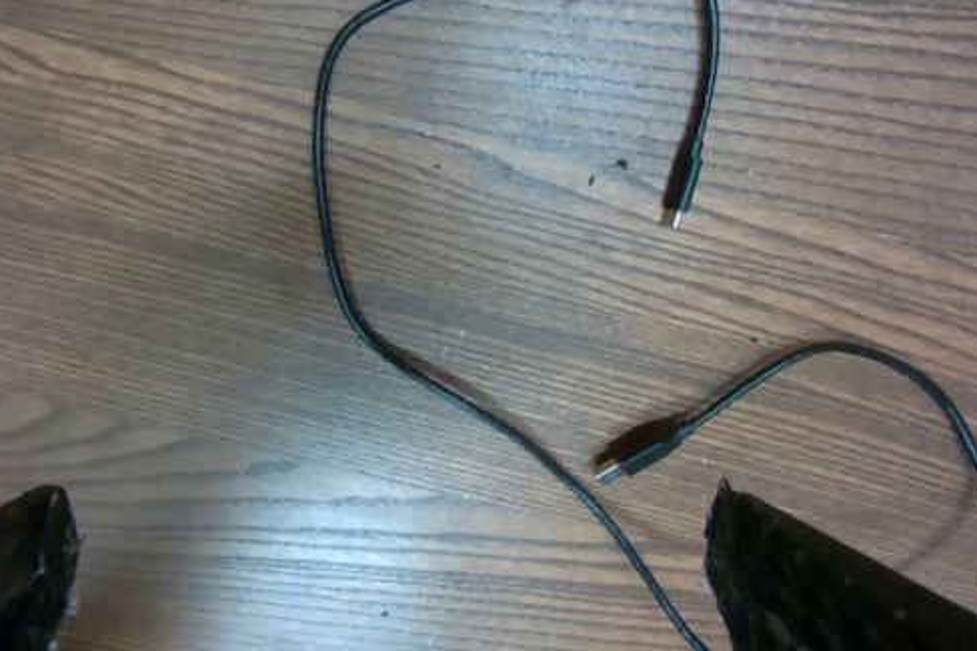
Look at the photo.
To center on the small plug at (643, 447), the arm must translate right.
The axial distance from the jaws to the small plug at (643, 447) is 16.5 centimeters.
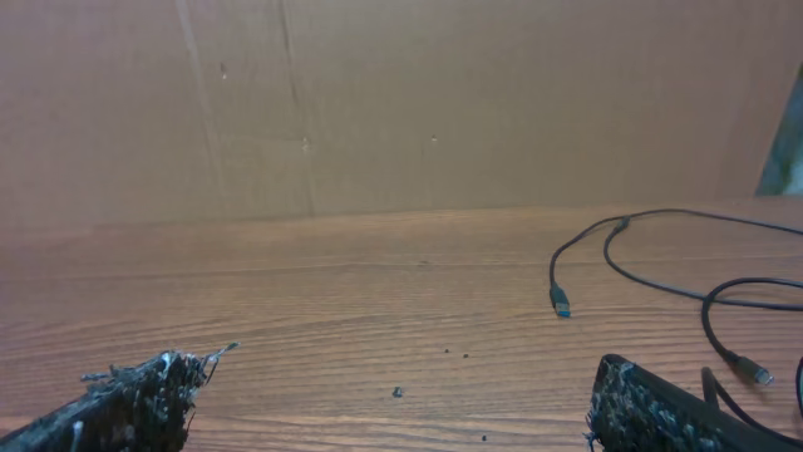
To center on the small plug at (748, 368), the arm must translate right.
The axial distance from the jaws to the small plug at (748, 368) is 16.8 centimeters.
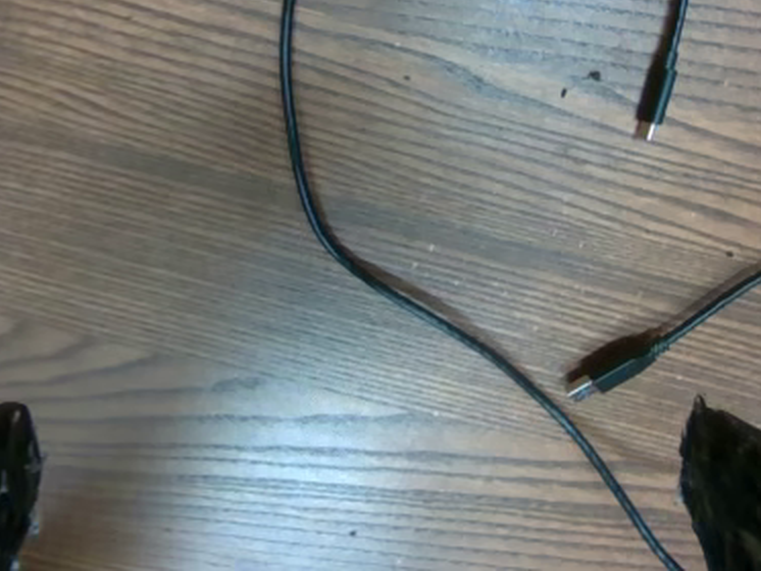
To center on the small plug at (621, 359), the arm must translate right.
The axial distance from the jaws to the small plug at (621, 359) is 16.5 centimeters.
